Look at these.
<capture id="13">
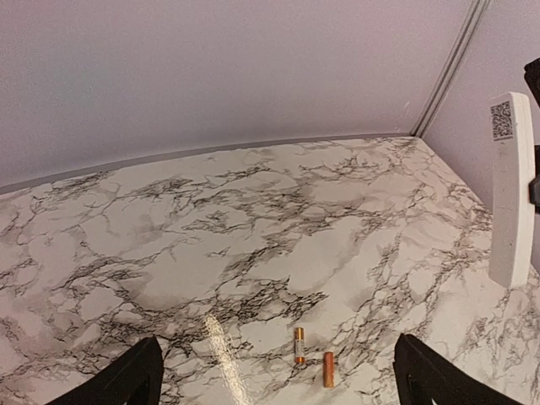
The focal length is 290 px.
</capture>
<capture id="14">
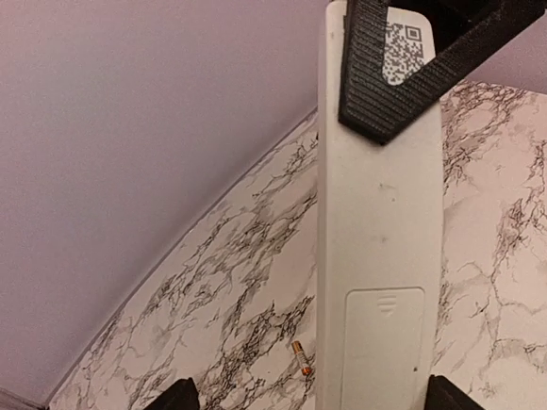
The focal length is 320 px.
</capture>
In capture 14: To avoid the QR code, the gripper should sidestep left.
